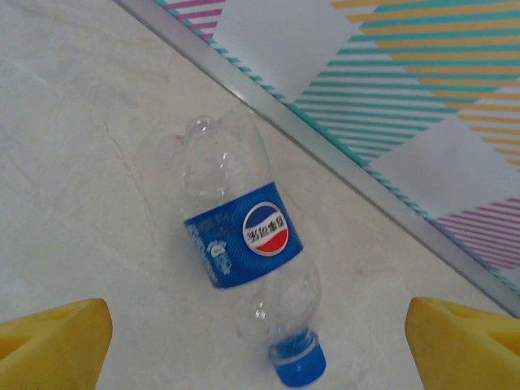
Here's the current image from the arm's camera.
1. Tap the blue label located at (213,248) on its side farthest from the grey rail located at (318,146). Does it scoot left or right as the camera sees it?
Right.
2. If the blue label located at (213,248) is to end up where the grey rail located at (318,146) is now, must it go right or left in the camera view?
Right.
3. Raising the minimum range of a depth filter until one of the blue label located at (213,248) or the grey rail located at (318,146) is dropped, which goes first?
The blue label.
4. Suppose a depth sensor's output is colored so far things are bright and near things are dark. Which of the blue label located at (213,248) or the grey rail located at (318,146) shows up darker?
The blue label.
